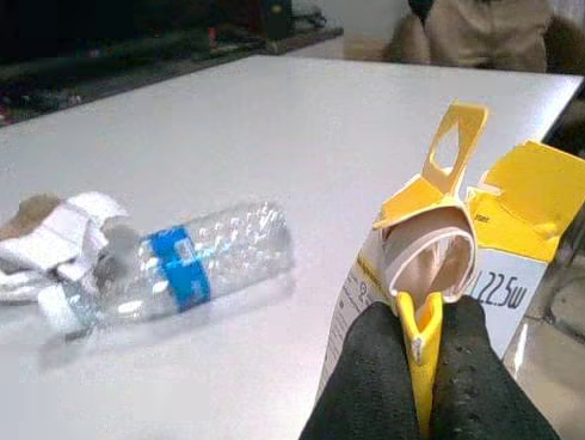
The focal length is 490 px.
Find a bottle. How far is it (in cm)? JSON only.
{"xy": [178, 268], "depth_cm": 30.7}
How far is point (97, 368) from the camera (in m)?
0.28
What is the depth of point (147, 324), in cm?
31.6
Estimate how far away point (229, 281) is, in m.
0.33
